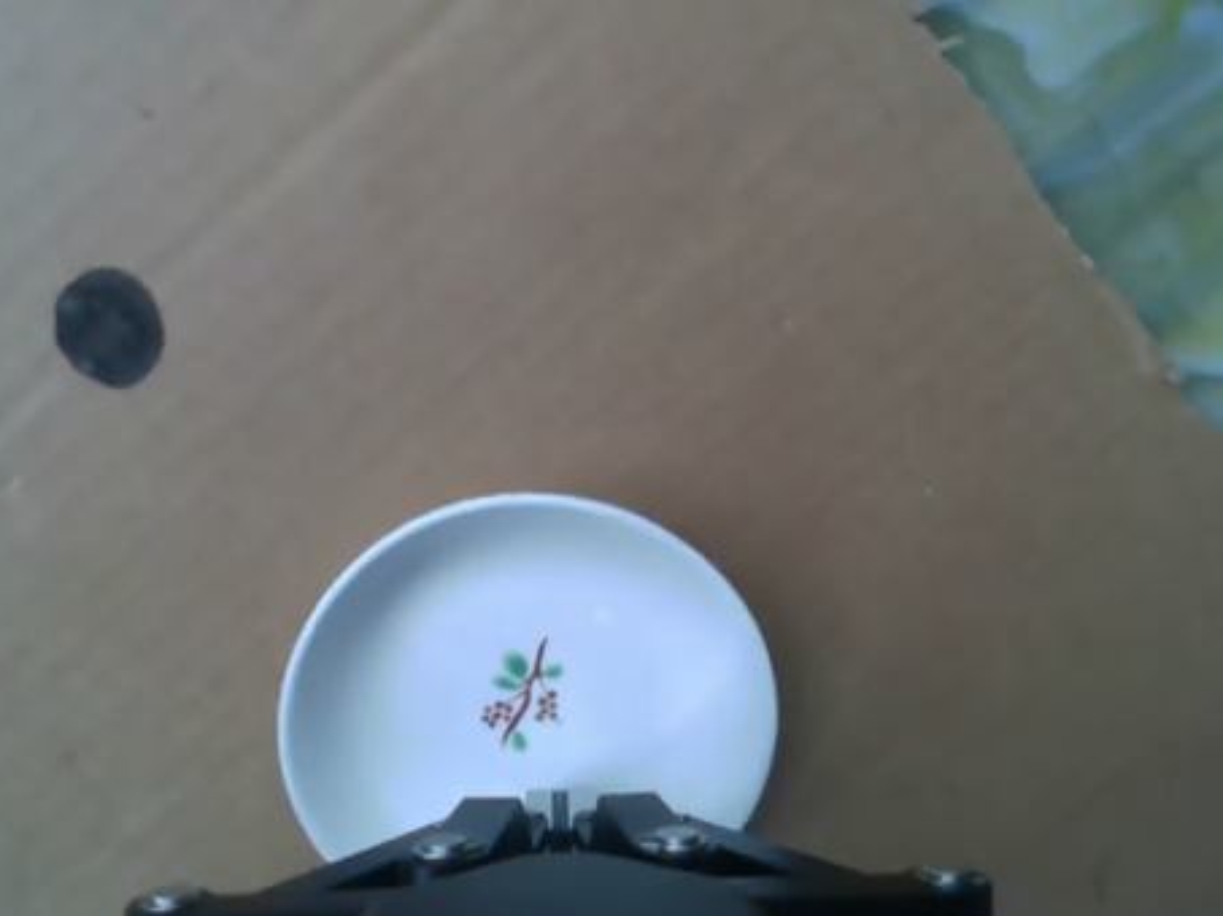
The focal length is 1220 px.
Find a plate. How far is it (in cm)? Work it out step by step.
Pixel: (530, 652)
Endpoints: (285, 687), (764, 649)
Span in pixels = √((764 - 285)² + (687 - 649)²) = 481 px
Physical span ≈ 9.2 cm
Distance from the camera = focal length × physical span / span in pixels = 1220 × 9.2 / 481 = 23.3 cm
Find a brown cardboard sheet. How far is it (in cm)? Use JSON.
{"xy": [619, 252], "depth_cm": 24.1}
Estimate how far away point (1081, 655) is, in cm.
27.8
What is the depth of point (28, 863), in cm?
27.3
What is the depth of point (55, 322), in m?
0.237
